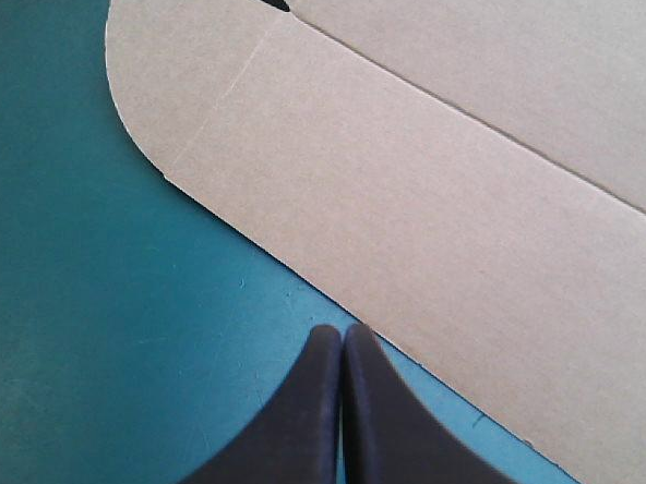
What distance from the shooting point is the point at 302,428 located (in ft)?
0.260

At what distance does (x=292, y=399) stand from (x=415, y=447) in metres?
0.022

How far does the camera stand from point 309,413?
84mm

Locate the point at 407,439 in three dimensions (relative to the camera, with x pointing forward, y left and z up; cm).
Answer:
(7.6, -1.2, -2.7)

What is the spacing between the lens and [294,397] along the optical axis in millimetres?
88

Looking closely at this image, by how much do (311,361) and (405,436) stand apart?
1.08 inches

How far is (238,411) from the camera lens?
0.213 meters

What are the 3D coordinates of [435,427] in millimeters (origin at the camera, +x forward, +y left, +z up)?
(80, -17, -27)

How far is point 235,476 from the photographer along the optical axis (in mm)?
67

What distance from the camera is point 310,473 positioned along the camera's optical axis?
6.7 cm

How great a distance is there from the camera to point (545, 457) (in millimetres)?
203

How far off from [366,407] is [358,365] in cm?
1.4

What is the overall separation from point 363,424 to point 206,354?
15.2cm

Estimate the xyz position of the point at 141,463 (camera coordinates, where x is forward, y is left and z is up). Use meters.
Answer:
(0.209, 0.068, -0.083)

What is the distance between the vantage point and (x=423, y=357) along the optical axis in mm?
217

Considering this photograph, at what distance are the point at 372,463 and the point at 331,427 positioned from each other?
0.013 meters

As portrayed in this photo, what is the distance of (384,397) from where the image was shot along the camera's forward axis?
8.8cm
